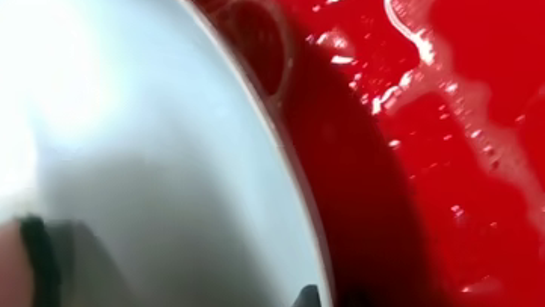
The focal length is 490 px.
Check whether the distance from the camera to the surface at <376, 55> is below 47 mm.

no

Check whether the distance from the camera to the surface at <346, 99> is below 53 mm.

no

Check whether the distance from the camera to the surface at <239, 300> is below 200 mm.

yes

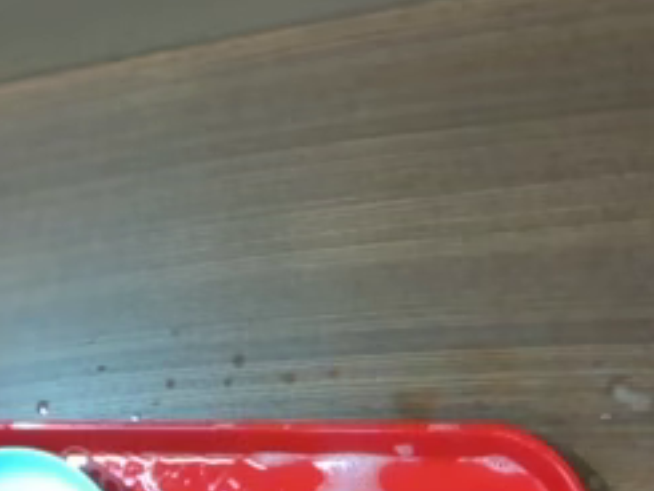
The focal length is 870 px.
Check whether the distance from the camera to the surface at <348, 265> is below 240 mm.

no

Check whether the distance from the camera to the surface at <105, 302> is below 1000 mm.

yes

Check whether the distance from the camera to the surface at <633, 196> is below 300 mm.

no

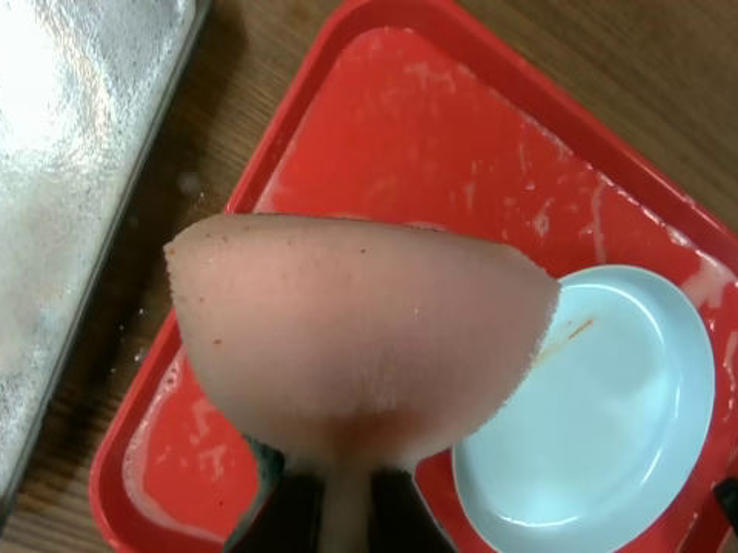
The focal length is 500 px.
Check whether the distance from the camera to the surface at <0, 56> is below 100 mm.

no

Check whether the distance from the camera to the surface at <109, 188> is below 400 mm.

yes

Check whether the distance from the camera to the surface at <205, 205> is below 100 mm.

no

